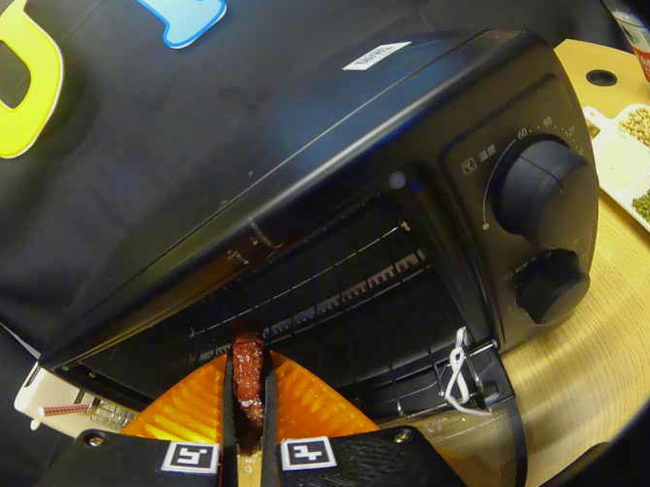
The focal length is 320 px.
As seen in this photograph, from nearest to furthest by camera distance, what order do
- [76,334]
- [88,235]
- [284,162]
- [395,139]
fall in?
[395,139] → [284,162] → [76,334] → [88,235]

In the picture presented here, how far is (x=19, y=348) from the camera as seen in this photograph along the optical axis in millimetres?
510

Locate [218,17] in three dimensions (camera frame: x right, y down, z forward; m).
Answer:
(-0.116, -0.342, 0.295)

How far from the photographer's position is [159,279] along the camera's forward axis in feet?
0.29

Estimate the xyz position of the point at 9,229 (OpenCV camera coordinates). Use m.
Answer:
(-0.623, -0.021, 0.389)

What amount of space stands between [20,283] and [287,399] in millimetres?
752

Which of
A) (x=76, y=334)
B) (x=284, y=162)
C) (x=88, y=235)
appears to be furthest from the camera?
(x=88, y=235)

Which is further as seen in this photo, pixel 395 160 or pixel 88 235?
pixel 88 235

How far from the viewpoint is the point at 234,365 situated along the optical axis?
0.12 m

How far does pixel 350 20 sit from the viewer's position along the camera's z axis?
314 millimetres

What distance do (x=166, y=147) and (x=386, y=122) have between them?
0.40 meters

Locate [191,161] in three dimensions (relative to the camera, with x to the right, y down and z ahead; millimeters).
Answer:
(-180, -130, 390)

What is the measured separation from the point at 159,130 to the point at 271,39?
21.0cm

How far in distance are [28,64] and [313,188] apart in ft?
1.86

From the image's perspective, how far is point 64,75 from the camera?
28.0cm

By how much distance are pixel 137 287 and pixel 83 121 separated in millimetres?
429

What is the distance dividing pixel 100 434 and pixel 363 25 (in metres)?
0.48

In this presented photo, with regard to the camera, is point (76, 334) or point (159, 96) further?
point (159, 96)

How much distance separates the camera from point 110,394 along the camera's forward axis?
17.3 centimetres

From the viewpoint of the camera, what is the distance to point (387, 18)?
0.31 m

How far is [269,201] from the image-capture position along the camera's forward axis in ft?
0.25

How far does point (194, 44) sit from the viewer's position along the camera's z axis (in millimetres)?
306

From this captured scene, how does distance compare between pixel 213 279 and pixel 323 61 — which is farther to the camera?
pixel 323 61
